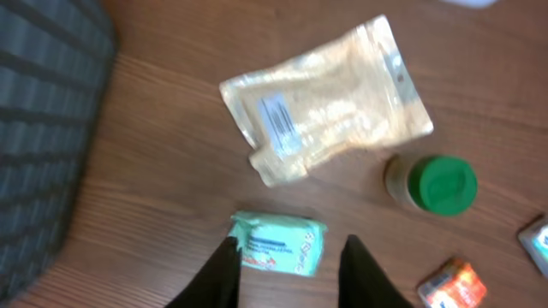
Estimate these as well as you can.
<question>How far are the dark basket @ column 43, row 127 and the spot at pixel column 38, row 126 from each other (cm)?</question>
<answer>About 0.7 cm apart.</answer>
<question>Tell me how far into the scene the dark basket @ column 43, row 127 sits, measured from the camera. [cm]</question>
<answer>Close to 24.1 cm.</answer>
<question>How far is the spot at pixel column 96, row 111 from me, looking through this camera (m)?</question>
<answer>Roughly 0.339 m.</answer>
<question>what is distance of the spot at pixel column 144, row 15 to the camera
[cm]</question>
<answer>Estimated at 35.5 cm.</answer>
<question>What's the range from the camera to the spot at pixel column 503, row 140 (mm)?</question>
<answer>The spot at pixel column 503, row 140 sits about 388 mm away.</answer>
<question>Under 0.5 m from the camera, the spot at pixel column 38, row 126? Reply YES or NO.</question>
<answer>YES</answer>
